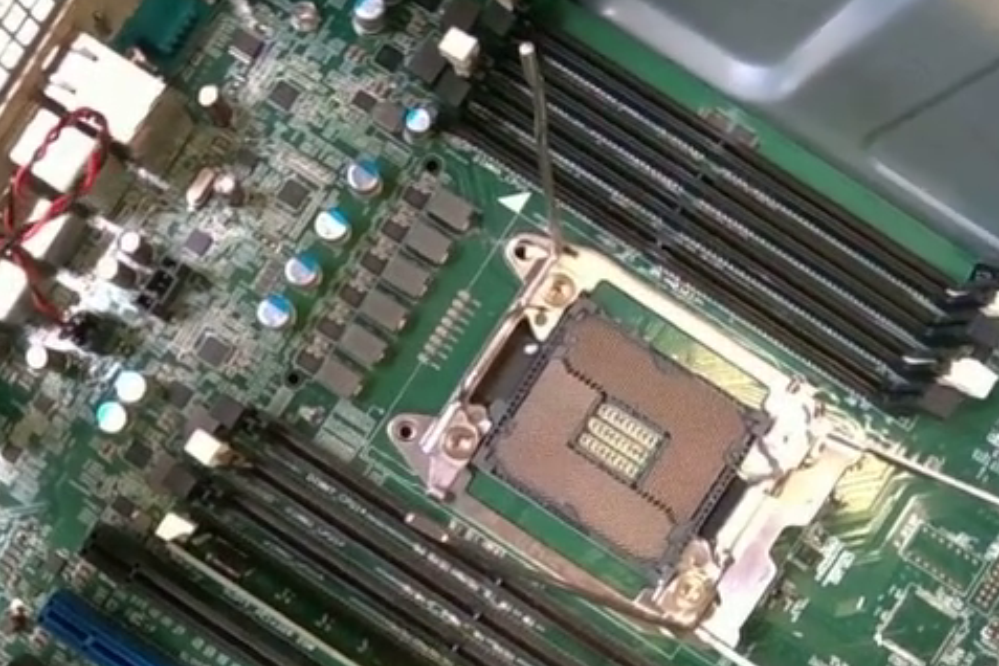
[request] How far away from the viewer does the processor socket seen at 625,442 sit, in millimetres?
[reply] 214 millimetres
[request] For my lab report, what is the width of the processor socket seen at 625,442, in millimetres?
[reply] 58 millimetres
